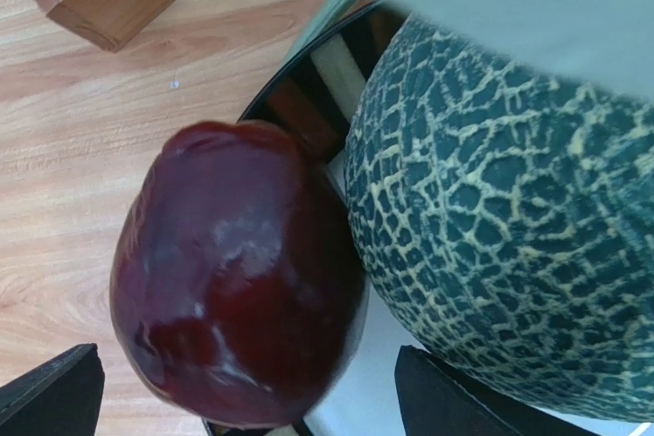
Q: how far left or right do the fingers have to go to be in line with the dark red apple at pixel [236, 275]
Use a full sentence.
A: The TCP must translate sideways to align with the dark red apple at pixel [236, 275], by 0.3 centimeters left.
